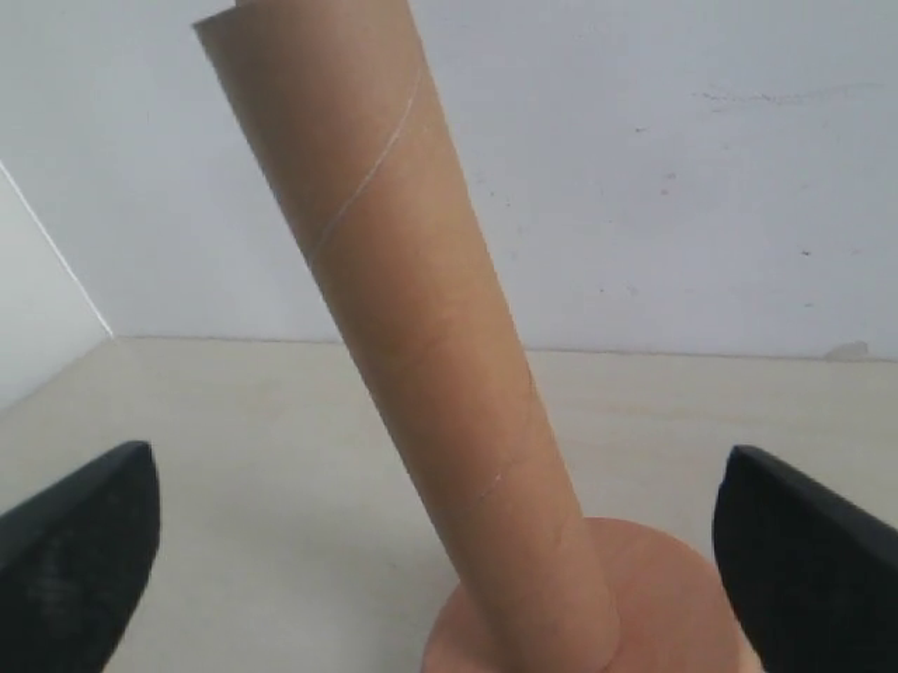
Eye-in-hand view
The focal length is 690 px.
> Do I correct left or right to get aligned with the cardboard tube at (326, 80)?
Left
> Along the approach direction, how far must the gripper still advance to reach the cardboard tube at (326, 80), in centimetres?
5.5cm
